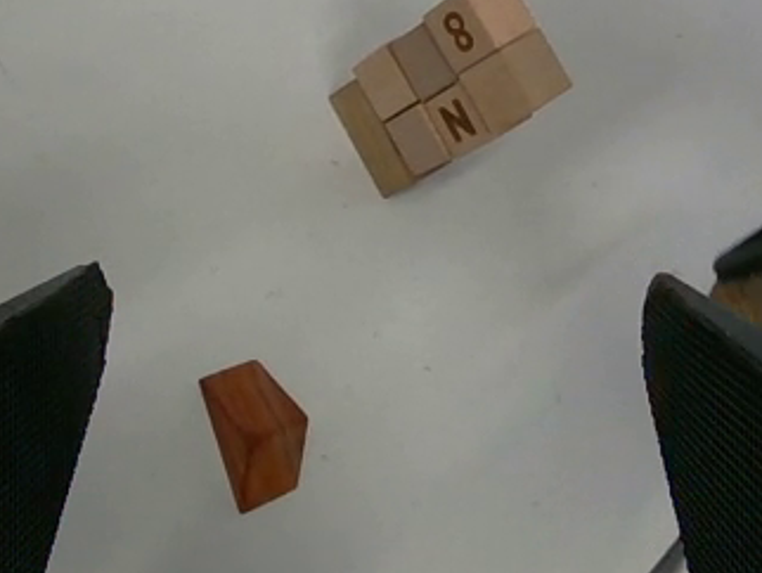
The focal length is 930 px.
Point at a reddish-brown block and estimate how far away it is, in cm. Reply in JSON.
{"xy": [259, 425], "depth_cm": 37.9}
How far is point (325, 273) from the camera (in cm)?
44.5
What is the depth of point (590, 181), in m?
0.570
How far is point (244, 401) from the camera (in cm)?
38.9
